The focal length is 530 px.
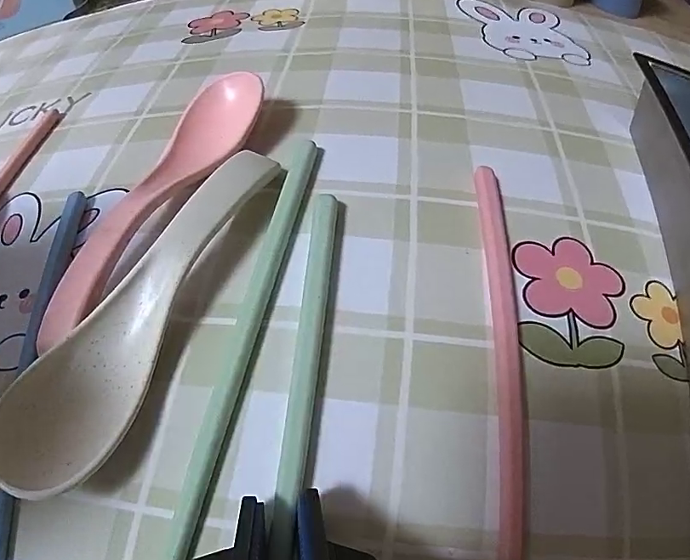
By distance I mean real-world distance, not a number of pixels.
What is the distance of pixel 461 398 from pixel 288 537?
6.0 cm

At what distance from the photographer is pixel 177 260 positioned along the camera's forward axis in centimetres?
15.4

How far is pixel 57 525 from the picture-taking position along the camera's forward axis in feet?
0.386

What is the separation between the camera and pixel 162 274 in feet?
0.498

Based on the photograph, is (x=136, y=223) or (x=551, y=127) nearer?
(x=136, y=223)

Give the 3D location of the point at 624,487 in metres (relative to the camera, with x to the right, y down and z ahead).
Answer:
(0.079, 0.052, 0.123)

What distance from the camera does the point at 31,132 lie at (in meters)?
0.246

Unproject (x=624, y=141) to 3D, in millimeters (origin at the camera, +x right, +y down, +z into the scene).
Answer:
(136, -74, 226)

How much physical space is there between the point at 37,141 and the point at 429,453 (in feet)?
0.820

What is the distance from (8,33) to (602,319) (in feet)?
2.121

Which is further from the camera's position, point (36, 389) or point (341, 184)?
point (341, 184)

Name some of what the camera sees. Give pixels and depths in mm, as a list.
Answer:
- cream spoon [117, 371]: 139 mm
- green chopstick [300, 371]: 147 mm
- pink spoon [151, 184]: 181 mm
- checked rabbit tablecloth [415, 108]: 236 mm

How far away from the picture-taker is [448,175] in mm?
203

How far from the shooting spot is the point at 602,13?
414mm

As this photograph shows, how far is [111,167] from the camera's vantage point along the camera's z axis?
0.721ft

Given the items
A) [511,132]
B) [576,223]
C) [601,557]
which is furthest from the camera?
[511,132]

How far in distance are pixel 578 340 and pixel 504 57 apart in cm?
19.3

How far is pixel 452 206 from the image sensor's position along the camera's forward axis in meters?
0.192
